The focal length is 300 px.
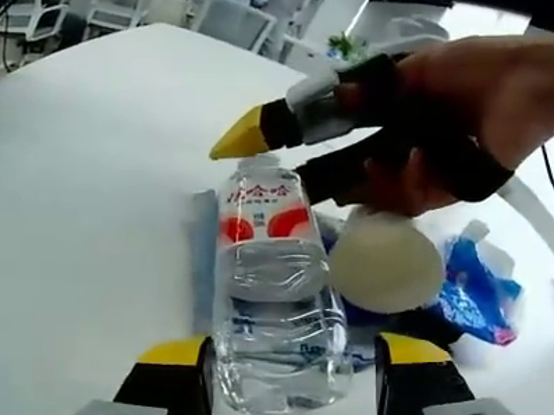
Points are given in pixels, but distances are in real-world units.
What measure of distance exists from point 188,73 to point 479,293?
50.4 cm

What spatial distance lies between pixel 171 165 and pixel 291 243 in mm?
151

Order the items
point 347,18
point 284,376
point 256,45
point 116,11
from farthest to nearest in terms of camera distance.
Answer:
point 347,18
point 116,11
point 256,45
point 284,376

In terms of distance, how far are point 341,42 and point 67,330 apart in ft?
12.226

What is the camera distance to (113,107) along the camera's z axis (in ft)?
0.868

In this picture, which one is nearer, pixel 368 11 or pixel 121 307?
pixel 121 307

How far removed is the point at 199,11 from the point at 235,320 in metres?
1.791

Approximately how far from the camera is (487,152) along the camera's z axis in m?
0.111

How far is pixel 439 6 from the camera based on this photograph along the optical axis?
11.166 feet

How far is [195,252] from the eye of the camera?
0.178 m

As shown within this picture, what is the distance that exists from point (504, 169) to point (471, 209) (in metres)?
0.638

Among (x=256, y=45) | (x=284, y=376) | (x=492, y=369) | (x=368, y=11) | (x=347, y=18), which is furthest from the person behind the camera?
(x=368, y=11)

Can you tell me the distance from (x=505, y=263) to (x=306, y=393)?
0.257 metres

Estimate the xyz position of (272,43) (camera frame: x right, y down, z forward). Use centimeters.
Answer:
(-5.0, -142.2, 229.3)

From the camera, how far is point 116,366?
103 millimetres

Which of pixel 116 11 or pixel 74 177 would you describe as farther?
pixel 116 11

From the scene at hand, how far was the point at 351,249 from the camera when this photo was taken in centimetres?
17.4

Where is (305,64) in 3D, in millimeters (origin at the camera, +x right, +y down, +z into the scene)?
(297, -1527, 2895)

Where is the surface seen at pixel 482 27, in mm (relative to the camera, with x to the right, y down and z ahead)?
(2624, -2372, 2595)

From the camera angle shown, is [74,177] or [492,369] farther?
[492,369]

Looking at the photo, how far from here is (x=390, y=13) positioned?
14.854 ft

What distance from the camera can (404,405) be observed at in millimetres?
62

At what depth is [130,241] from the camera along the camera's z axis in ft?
0.525
